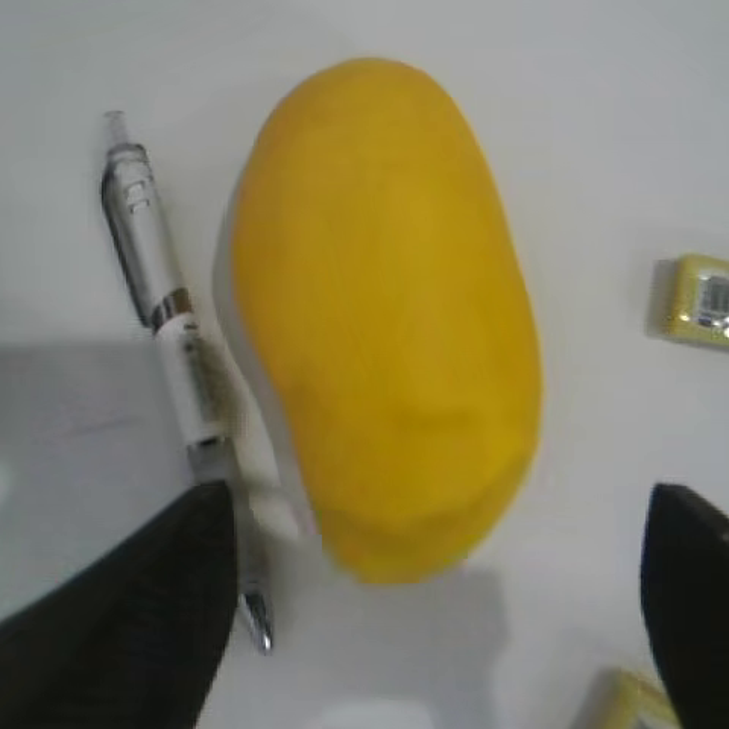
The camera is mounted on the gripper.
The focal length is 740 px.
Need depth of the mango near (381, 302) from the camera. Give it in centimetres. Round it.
It's roughly 15 centimetres from the lens.
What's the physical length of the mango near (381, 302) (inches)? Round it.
Best guess, 5 inches.
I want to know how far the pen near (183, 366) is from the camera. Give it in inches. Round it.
It's about 8 inches away.
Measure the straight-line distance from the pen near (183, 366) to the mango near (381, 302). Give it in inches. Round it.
About 3 inches apart.
